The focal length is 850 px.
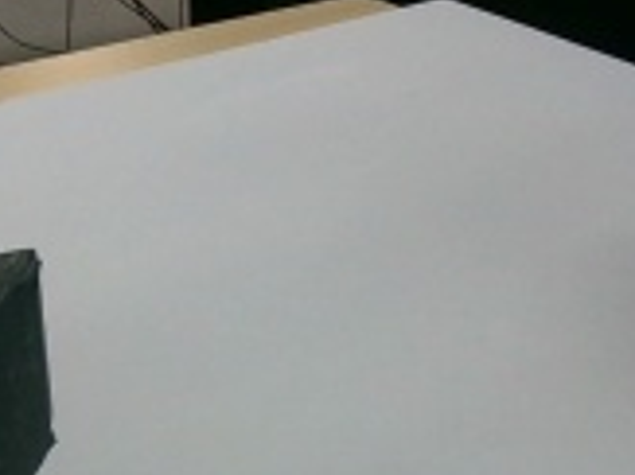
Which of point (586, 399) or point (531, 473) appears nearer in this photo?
point (531, 473)

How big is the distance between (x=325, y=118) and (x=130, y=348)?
22.6 centimetres

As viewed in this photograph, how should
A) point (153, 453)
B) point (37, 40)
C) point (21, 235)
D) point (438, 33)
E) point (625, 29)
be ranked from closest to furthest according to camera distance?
1. point (153, 453)
2. point (21, 235)
3. point (438, 33)
4. point (625, 29)
5. point (37, 40)

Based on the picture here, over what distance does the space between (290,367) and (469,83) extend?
0.306 m

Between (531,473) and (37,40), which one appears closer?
(531,473)

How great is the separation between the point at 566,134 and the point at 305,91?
0.158m

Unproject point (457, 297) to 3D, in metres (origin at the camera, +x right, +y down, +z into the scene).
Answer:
(0.058, 0.025, 0.355)

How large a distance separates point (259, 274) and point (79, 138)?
153mm

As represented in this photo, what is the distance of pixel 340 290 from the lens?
35.2cm

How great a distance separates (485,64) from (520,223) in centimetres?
20.8

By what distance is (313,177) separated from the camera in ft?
1.417

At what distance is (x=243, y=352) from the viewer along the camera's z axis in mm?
314

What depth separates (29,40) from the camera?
2166 millimetres

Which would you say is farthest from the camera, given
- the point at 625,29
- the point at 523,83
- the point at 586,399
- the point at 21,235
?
the point at 625,29

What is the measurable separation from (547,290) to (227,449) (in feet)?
0.535

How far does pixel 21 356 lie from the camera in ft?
0.291

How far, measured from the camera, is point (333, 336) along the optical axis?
32.6cm

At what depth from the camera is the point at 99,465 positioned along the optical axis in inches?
10.35

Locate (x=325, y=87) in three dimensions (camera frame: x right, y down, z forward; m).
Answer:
(0.005, -0.094, 0.530)

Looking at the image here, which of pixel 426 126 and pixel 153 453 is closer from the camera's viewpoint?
pixel 153 453

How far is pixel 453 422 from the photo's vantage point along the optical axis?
11.51 inches

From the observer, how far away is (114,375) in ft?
0.975

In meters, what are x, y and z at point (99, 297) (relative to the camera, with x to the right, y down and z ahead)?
(-0.087, 0.024, 0.335)
